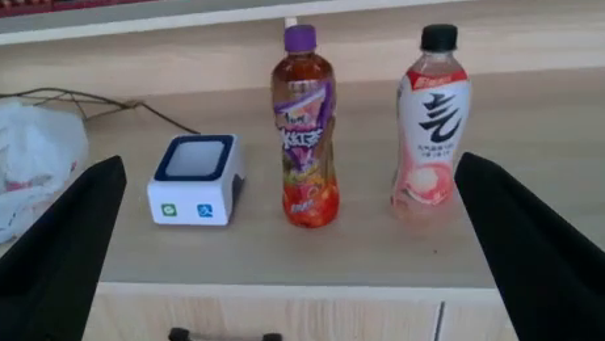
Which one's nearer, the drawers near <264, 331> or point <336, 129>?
drawers near <264, 331>

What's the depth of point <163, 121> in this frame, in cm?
75.0

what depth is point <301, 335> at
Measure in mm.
466

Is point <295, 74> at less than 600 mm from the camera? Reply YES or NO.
YES.

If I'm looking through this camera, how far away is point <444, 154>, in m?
0.421

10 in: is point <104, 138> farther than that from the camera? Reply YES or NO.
YES.

